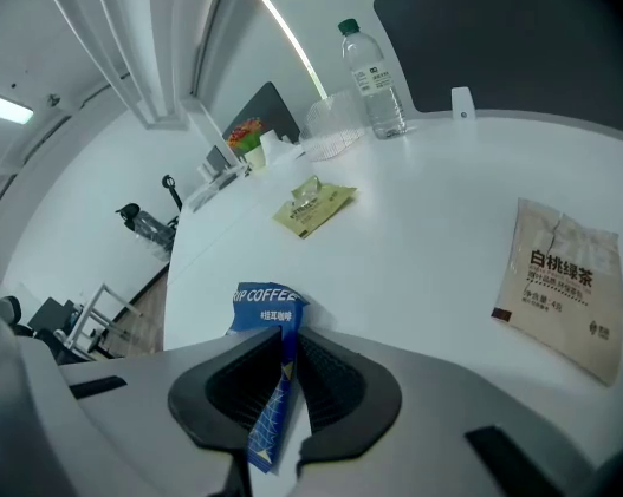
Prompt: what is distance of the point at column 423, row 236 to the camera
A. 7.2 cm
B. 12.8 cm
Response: B

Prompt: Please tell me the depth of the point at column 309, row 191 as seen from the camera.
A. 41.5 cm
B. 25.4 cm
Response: B

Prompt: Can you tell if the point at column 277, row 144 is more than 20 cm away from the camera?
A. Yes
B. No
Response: A

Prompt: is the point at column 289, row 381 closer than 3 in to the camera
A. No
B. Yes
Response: A

